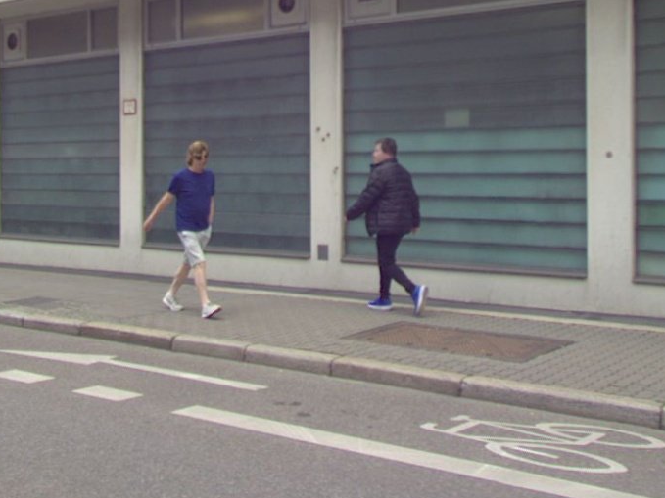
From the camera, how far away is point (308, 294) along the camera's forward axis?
11.2 meters

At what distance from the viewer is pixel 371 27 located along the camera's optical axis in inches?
431

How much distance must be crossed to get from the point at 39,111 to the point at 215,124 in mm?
3687

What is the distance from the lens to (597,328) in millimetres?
8742

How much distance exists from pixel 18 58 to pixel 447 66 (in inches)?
300

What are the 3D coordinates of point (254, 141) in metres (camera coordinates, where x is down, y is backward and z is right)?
(-1.31, -12.12, -0.99)

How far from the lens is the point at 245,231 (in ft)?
40.7

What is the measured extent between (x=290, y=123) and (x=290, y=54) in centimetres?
81

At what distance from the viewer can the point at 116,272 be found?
1362 cm

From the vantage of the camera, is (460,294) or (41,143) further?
(41,143)

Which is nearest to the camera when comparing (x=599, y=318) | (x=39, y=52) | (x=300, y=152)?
(x=599, y=318)

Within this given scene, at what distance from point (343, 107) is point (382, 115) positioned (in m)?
0.49

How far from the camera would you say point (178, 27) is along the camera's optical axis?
12.7 metres

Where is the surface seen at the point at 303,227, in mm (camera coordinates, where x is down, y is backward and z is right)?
(-257, -11797, -369)

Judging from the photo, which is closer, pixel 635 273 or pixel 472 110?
pixel 635 273

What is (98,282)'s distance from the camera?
1272 centimetres

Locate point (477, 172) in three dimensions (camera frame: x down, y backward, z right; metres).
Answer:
(-0.78, -10.30, 1.50)

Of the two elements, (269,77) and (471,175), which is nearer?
(471,175)

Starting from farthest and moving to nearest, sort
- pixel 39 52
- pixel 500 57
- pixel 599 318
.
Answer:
pixel 39 52, pixel 500 57, pixel 599 318

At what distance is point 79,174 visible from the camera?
14.1m

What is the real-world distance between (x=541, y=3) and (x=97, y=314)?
5358 mm

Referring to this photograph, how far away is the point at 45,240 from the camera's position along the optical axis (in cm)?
1456

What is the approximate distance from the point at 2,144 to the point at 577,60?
946 centimetres
